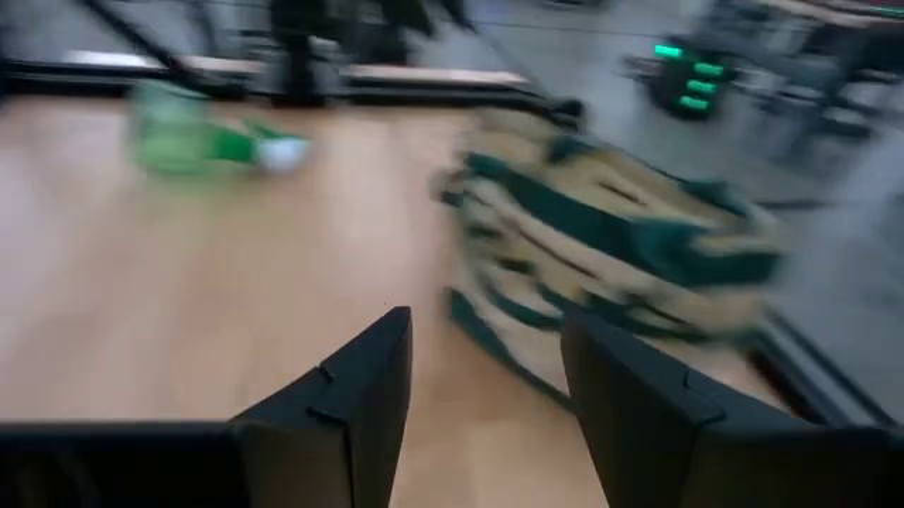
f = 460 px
<question>fingertips—the bag at (629,242) distance (mm)?</question>
<answer>138 mm</answer>
